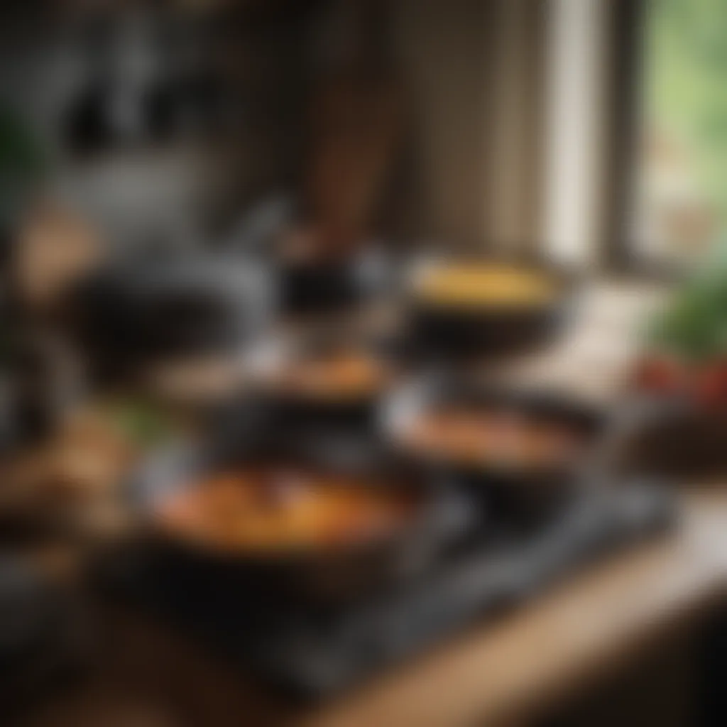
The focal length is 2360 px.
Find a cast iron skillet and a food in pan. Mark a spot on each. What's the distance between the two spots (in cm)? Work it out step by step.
Cast iron skillet: pixel (304, 564), depth ≈ 198.0 cm
Food in pan: pixel (282, 512), depth ≈ 211.6 cm
Offset across the image ≈ 4.2 cm
Depth offset = 211.6 - 198.0 = 13.6 cm
Distance = √(offset across the image² + depth offset²) = √(4.2² + 13.6²) = 14.2 cm
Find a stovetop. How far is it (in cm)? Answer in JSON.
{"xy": [396, 608], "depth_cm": 202.4}
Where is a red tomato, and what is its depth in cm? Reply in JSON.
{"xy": [659, 375], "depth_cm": 252.6}
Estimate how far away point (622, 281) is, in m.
3.204
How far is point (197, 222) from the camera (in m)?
3.302
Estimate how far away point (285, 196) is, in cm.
339.2
